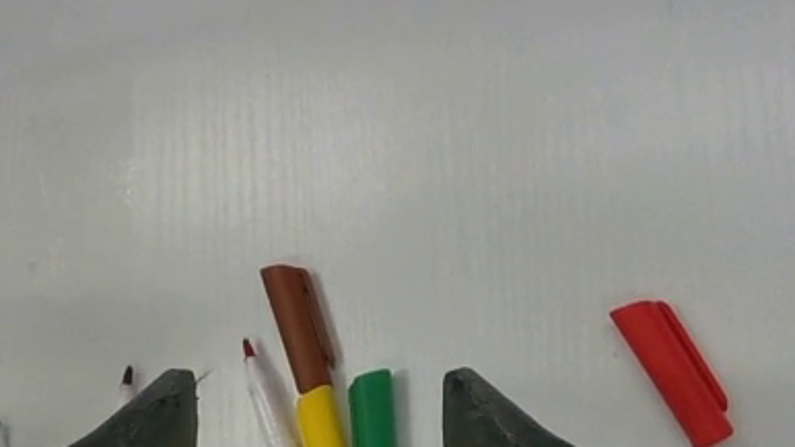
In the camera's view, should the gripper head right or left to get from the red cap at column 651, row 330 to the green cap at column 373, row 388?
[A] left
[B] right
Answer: [A] left
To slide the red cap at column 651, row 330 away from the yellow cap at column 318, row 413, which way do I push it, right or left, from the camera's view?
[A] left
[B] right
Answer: [B] right
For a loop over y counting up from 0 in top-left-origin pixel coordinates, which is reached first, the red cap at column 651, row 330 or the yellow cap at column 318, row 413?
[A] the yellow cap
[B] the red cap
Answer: [B] the red cap
